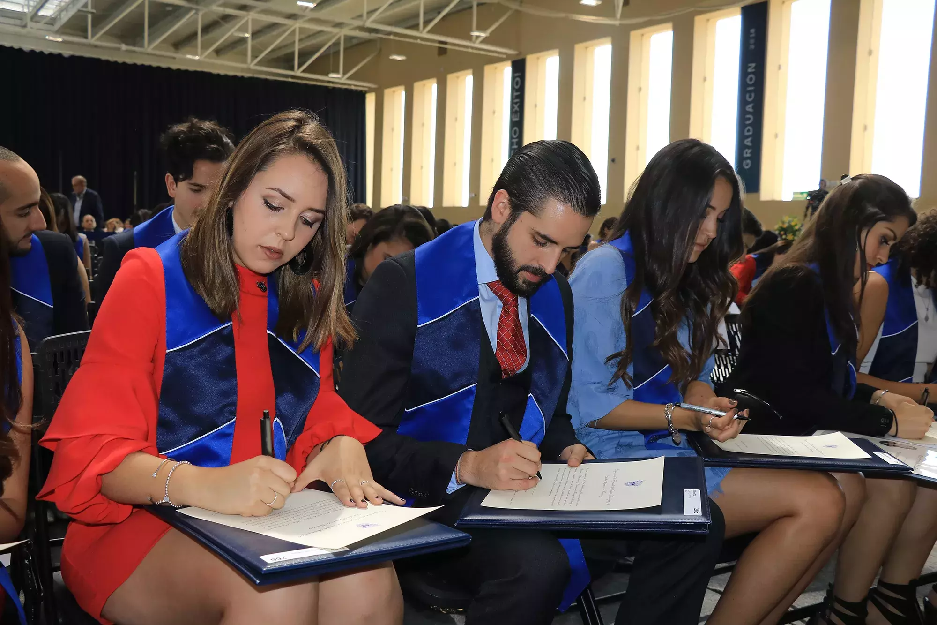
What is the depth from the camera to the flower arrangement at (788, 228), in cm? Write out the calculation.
Edge pixels: (775, 228), (802, 228)
Real size across the view ≈ 26.9 cm
Size in pixels = 802 - 775 = 27 px
Focal length ≈ 820 px
Depth = focal length × real size / size in pixels = 820 × 26.9 / 27 = 817.0 cm
